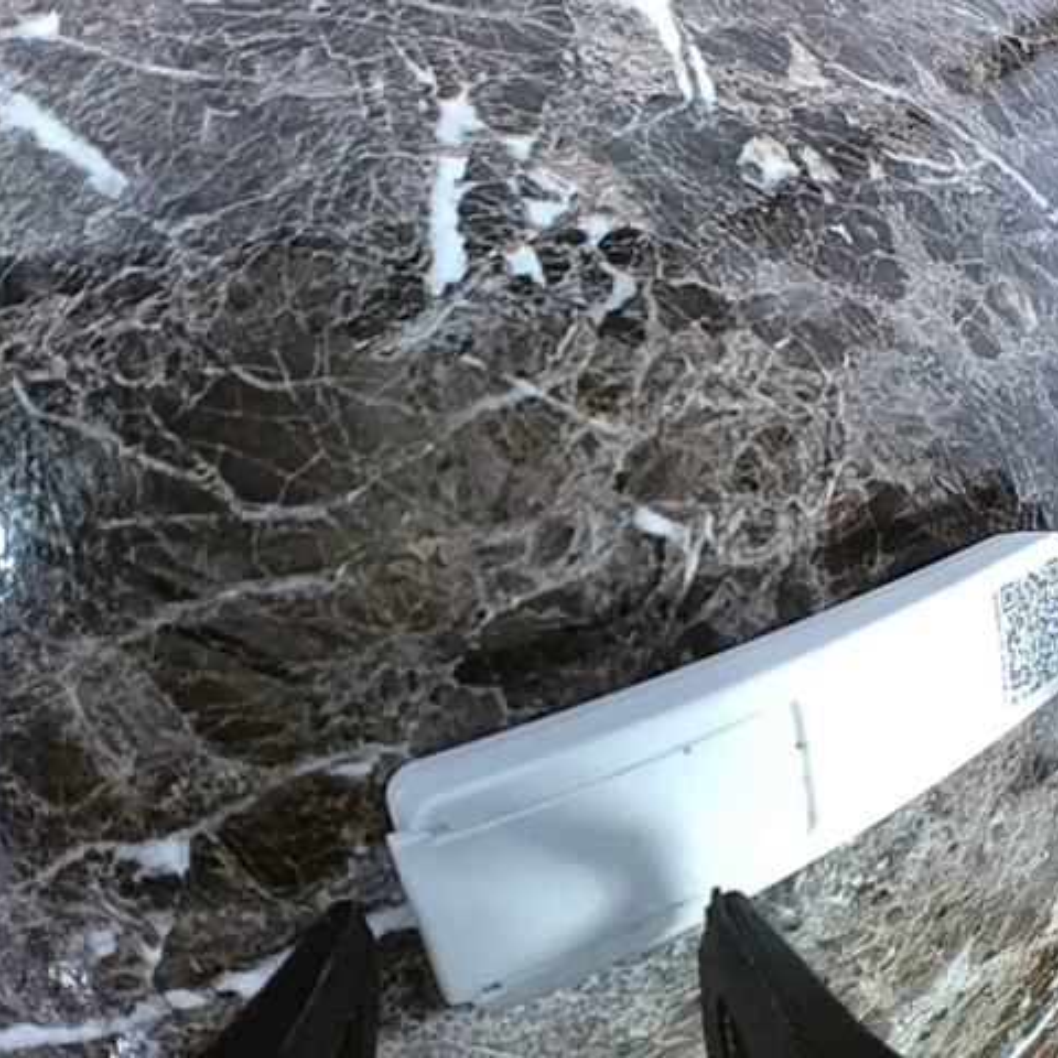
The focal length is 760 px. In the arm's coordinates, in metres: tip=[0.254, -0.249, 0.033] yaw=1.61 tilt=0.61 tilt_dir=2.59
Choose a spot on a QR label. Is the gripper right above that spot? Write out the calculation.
QR label: at (1030, 605)
Going straight down, the gripper lands at: (540, 931)
Error right in the picture ~ 0.109 m
Error up in the picture ~ 0.040 m
Picture right, in the arm's axes = (cos(yaw), sin(yaw)) = (cos(1.61), sin(1.61)) = (-0.039, 0.999)
Picture up, in the arm's axes = (-sin(yaw), cos(yaw)) = (-0.999, -0.039)
Move = error right * picture right + error up * picture up = 0.109 * (-0.039, 0.999) + 0.040 * (-0.999, -0.039) = (-0.044, 0.107) m
Goal = tip + move = (0.254, -0.249) + (-0.044, 0.107) = (0.210, -0.142) m
Length of the move = sqrt((-0.044)**2 + 0.107**2) = 0.116 m
Lined up (within 0.02 m)? 0.116 >= 0.02, so no
